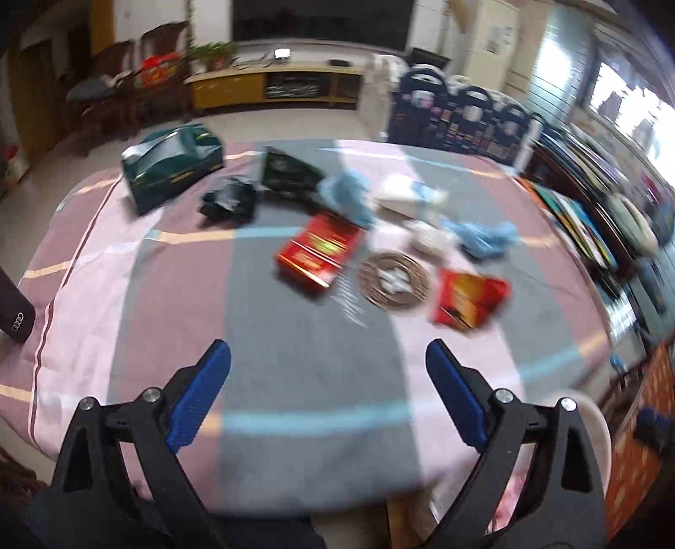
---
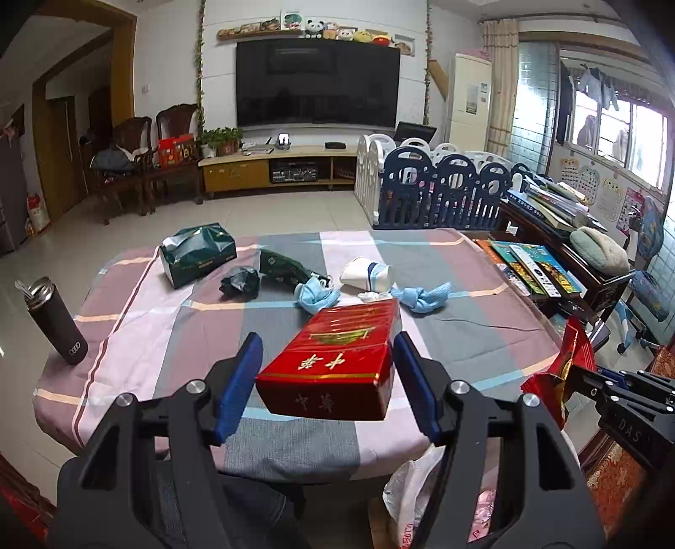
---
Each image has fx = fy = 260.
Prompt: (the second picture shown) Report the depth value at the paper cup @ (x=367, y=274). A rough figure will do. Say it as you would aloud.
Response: Forty-six centimetres.

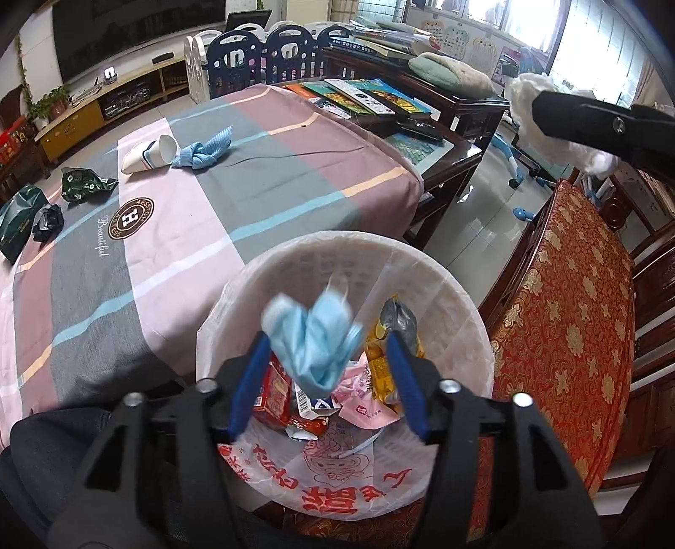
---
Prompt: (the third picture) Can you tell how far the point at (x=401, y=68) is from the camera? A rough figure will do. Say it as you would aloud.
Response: Fifty-four centimetres.

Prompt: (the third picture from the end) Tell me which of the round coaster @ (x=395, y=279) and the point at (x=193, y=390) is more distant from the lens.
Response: The round coaster @ (x=395, y=279).

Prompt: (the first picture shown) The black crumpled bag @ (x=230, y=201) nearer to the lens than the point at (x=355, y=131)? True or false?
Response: True.

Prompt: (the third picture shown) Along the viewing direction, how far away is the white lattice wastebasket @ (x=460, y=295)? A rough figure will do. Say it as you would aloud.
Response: Twenty-five centimetres.

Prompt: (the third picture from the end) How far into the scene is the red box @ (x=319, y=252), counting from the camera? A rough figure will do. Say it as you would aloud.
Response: Twenty-five centimetres.

